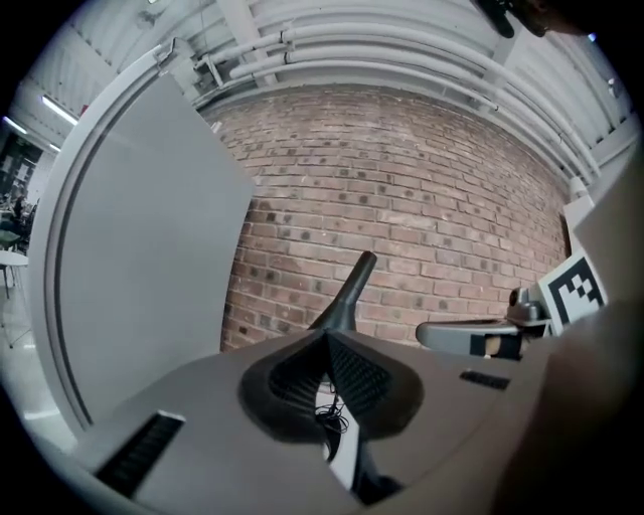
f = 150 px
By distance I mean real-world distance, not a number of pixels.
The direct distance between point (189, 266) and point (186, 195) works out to 17.9 cm.
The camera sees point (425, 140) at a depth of 56.6 cm.
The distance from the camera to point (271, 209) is 59.4 cm.
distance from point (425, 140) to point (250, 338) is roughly 120.6 cm
